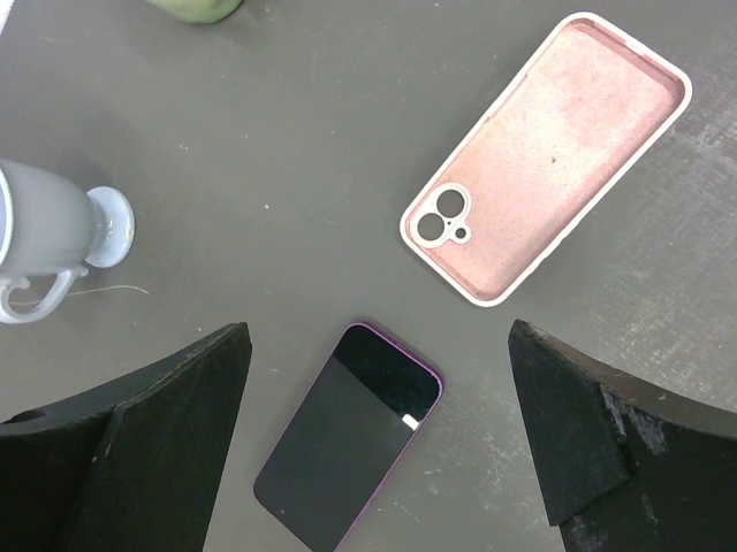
[request] So how far away from us is the surface at 533,391 in this picture (mm)? Answer in JSON.
[reply] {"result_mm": 126}
[request] So how far away from us is the surface at 484,35 in this picture (mm)? Answer in JSON.
[reply] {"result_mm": 254}
[request] So how far away from us is the surface at 466,446 in this picture (mm)? Answer in JSON.
[reply] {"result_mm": 263}
